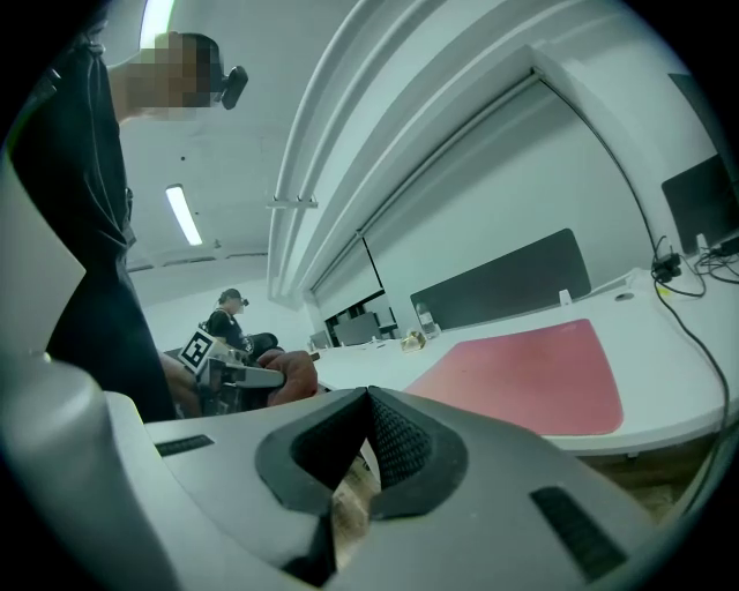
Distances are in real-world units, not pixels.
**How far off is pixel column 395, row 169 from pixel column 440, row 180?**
31.0 cm.

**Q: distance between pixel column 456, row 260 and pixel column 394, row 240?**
55.2 cm.

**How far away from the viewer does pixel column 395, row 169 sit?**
101.0 cm.

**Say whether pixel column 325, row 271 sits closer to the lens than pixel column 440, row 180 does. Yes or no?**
No.

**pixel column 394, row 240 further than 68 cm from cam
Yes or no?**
Yes.

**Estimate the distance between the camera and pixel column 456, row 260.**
100.3 cm.

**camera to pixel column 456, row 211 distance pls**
92.1 cm.

